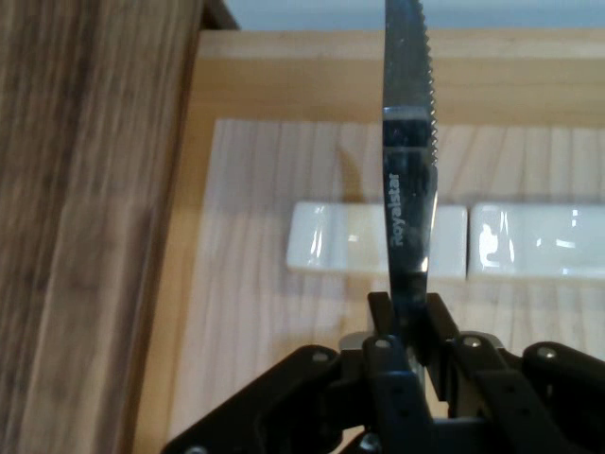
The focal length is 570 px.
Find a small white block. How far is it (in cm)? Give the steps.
Position in the image: (520, 240)
Edges: (536, 204), (536, 277)
Size in the image = 277 - 204 = 73 px
Physical size ≈ 4.3 cm
Depth = focal length · physical size / size in the image = 570 · 4.3 / 73 = 33.6 cm
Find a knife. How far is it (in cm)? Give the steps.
Position in the image: (408, 104)
Edges: (383, 172), (436, 172)
Size in the image = 436 - 383 = 53 px
Physical size ≈ 1.5 cm
Depth = focal length · physical size / size in the image = 570 · 1.5 / 53 = 16.1 cm
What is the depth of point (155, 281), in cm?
28.7
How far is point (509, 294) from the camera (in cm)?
34.7
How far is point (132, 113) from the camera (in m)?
0.293
